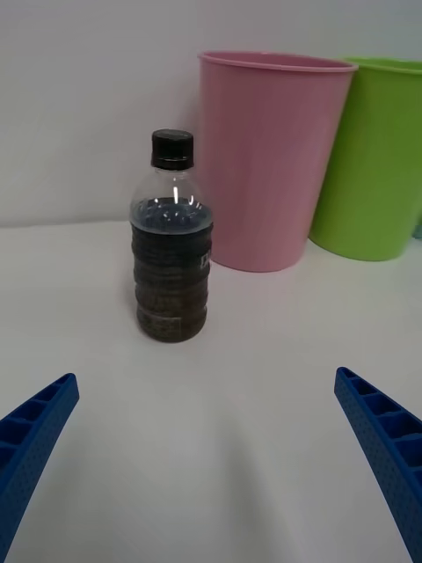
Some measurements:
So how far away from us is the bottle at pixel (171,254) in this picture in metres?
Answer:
0.267 m
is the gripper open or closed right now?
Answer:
it's open
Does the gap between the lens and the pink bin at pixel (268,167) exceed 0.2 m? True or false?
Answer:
true
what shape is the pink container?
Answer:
it's a round tub that gets narrower towards the bottom.
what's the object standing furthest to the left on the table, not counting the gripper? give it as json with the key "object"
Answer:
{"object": "bottle"}
